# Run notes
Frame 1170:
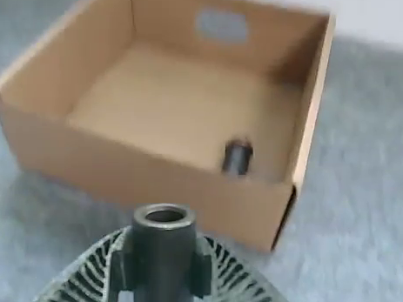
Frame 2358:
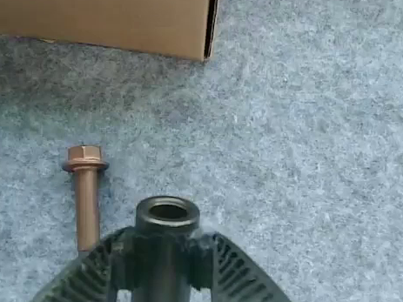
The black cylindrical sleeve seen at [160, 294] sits 113 millimeters from the camera.
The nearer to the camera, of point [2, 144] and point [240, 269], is point [240, 269].
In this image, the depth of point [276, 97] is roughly 198 millimeters.
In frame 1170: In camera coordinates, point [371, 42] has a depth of 432 millimeters.
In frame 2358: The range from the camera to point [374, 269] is 175 millimeters.
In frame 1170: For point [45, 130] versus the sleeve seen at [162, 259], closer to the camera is the sleeve seen at [162, 259].
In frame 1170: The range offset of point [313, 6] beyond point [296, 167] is 223 millimeters.
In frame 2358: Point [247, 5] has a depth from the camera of 214 millimeters.
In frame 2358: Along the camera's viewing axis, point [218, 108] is 195 millimeters out.
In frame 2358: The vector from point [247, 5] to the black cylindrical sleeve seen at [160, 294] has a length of 160 millimeters.
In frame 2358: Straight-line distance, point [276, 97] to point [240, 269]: 114 millimeters.
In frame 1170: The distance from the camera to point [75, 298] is 91 millimeters.
